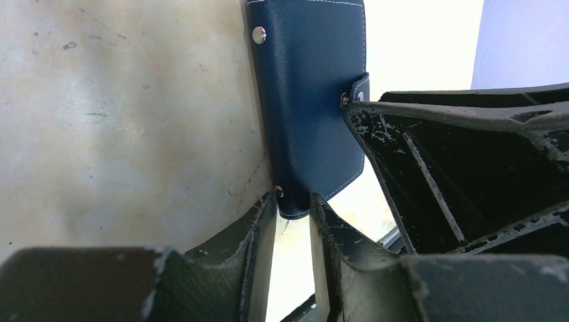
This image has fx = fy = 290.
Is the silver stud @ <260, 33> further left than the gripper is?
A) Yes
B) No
A) Yes

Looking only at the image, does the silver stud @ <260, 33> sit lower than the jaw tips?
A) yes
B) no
B) no

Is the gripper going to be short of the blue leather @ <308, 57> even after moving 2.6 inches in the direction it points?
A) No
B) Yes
A) No

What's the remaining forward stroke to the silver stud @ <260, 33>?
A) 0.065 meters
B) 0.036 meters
B) 0.036 meters

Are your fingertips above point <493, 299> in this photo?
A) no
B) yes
B) yes

